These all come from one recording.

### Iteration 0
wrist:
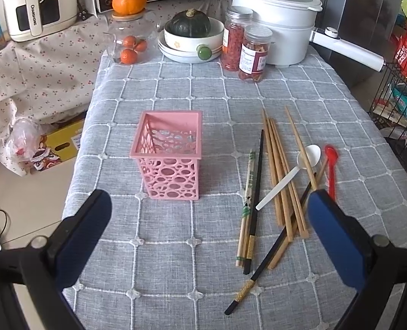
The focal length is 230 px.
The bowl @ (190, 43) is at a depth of 46.1 cm.
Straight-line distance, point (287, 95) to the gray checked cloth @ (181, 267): 39.5 cm.

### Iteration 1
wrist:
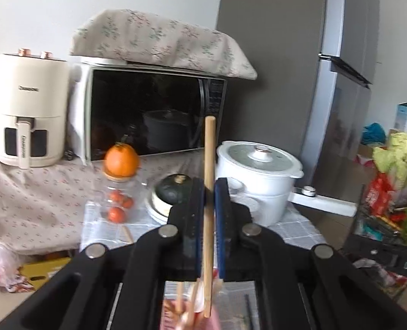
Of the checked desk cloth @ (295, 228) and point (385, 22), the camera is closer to the checked desk cloth @ (295, 228).
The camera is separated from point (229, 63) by 68.6 cm.
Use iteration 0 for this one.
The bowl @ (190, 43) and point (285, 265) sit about 45.9 cm from each other.

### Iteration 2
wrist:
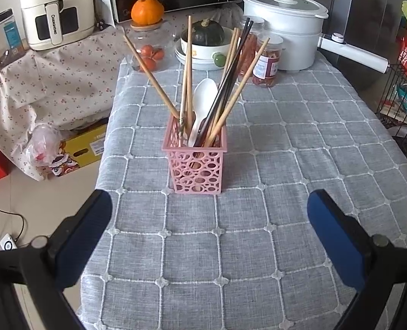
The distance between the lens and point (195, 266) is 27.8 cm.
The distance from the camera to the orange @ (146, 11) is 43.5 cm.
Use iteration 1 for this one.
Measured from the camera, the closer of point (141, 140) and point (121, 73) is point (121, 73).
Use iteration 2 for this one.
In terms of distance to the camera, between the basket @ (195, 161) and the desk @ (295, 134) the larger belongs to the desk.
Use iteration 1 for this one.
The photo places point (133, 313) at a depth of 5.3 cm.
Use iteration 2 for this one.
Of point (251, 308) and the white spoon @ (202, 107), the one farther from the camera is the white spoon @ (202, 107).
